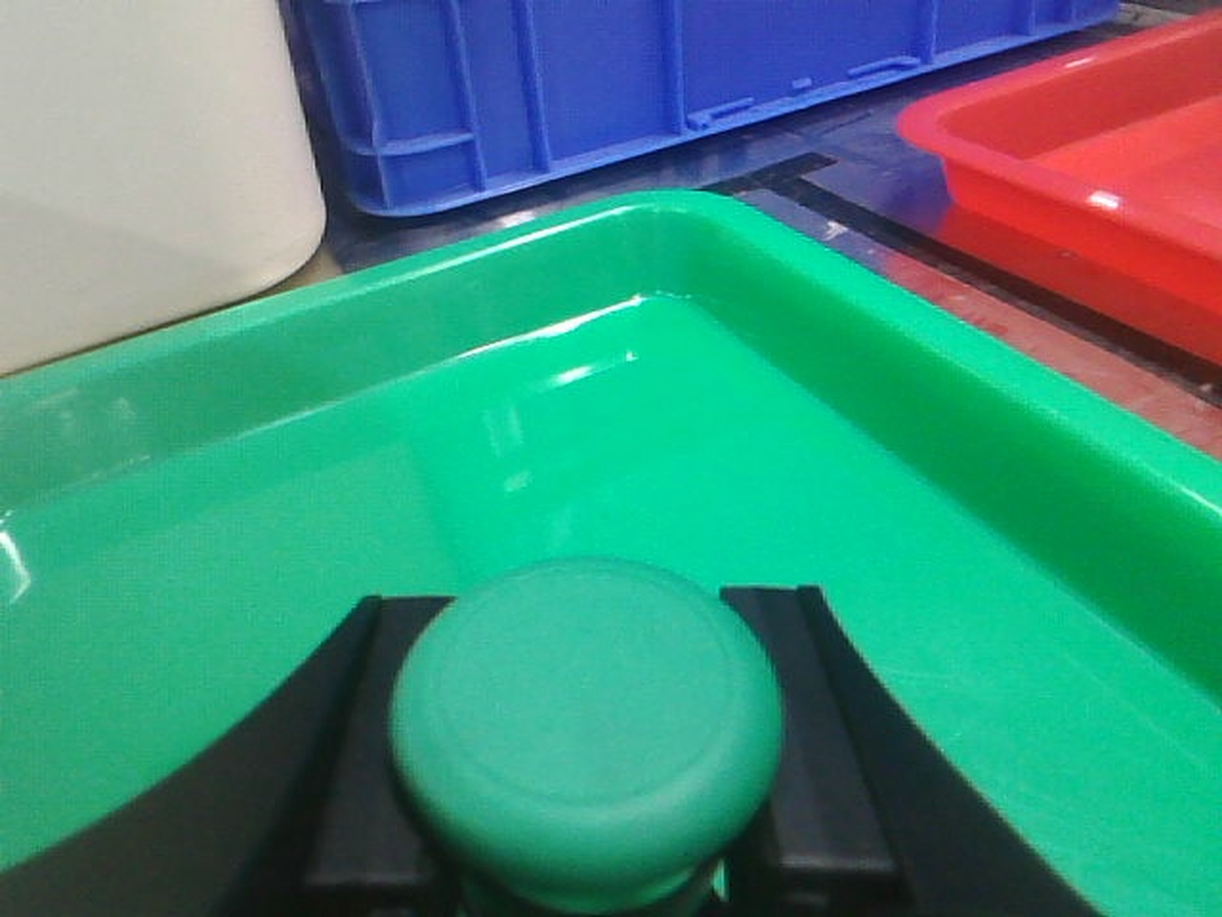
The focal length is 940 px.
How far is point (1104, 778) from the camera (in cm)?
16.2
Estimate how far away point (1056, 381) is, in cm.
20.7
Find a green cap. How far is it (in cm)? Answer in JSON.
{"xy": [587, 721], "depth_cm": 8.5}
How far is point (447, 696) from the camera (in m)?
0.09
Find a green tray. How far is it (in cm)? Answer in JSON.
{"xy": [631, 400], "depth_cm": 27.0}
